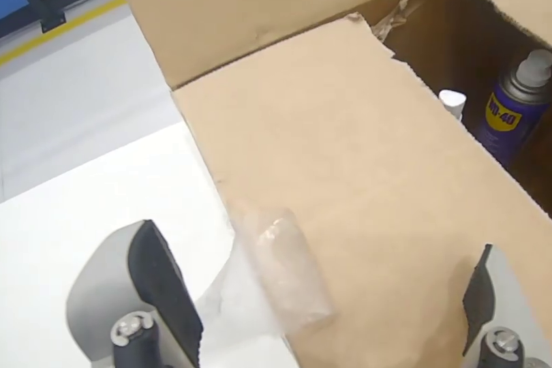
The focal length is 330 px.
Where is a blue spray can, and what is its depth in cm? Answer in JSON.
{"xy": [517, 103], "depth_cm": 23.1}
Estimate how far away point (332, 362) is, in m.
0.12
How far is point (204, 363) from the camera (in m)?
0.28
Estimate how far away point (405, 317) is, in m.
0.13
